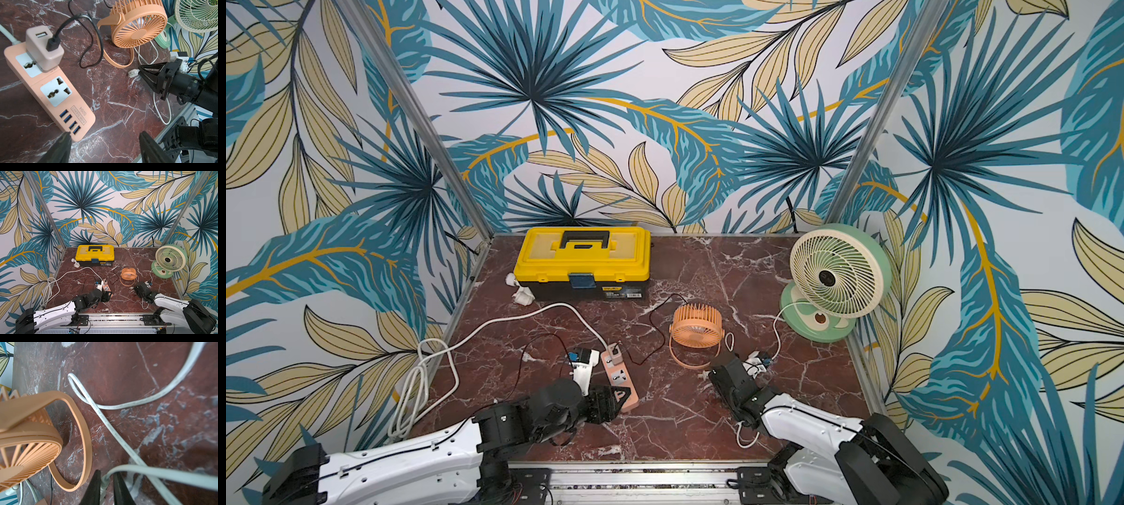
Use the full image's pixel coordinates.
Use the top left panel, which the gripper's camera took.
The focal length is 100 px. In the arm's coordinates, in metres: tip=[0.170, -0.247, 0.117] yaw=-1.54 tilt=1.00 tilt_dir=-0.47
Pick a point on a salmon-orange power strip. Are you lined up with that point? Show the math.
Salmon-orange power strip: pixel (48, 85)
Going straight down, the gripper lands at: (73, 129)
Gap right in the picture: about -0.044 m
Gap up in the picture: about 0.056 m
Picture right, in the arm's axes = (cos(yaw), sin(yaw)) = (cos(-1.54), sin(-1.54)) = (0.031, -1.000)
Picture up, in the arm's axes = (-sin(yaw), cos(yaw)) = (1.000, 0.031)
Move = gap right * picture right + gap up * picture up = -0.044 * (0.031, -1.000) + 0.056 * (1.000, 0.031) = (0.055, 0.046) m
Target = tip + move = (0.170, -0.247) + (0.055, 0.046) = (0.225, -0.201) m
Length of the move = sqrt(0.055^2 + 0.046^2) = 0.072 m
Lined up (within 0.02 m)? 0.072 >= 0.02, so no
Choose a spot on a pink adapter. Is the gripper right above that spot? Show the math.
Pink adapter: pixel (43, 46)
Going straight down, the gripper lands at: (73, 129)
Gap right in the picture: about -0.061 m
Gap up in the picture: about 0.087 m
Picture right, in the arm's axes = (cos(yaw), sin(yaw)) = (cos(-1.54), sin(-1.54)) = (0.031, -1.000)
Picture up, in the arm's axes = (-sin(yaw), cos(yaw)) = (1.000, 0.031)
Move = gap right * picture right + gap up * picture up = -0.061 * (0.031, -1.000) + 0.087 * (1.000, 0.031) = (0.085, 0.064) m
Target = tip + move = (0.170, -0.247) + (0.085, 0.064) = (0.255, -0.183) m
Length of the move = sqrt(0.085^2 + 0.064^2) = 0.106 m
Lined up (within 0.02 m)? 0.106 >= 0.02, so no
